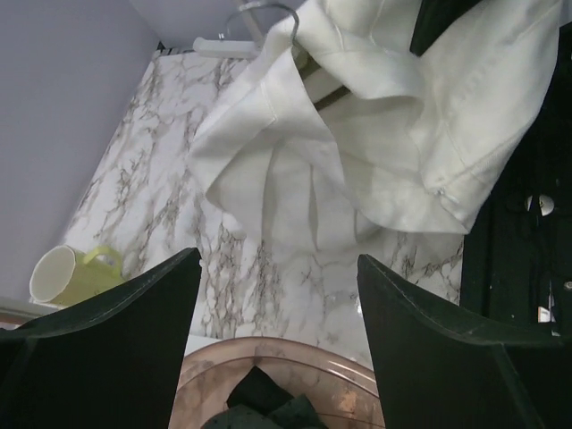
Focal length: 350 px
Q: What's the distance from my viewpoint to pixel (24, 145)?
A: 62 centimetres
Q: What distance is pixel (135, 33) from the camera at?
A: 81 centimetres
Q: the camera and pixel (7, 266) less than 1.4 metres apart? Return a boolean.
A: true
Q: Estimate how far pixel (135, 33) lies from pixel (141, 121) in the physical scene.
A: 23 centimetres
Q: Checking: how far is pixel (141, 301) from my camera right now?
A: 10 centimetres
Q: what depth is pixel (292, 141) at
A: 27 centimetres
